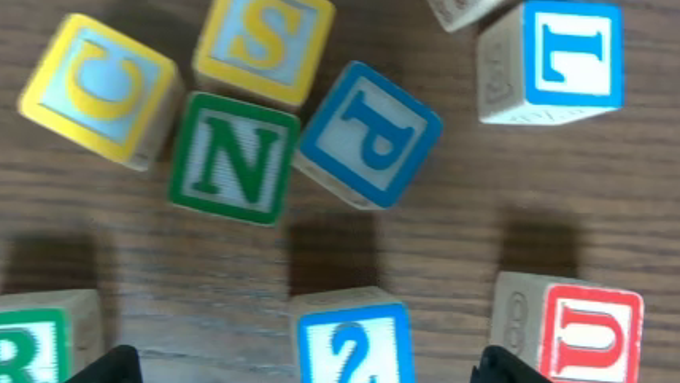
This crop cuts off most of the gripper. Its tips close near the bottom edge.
Reaching the yellow block at [259, 50] means the fingers travel 11 mm to the left, 47 mm up and 66 mm forward.
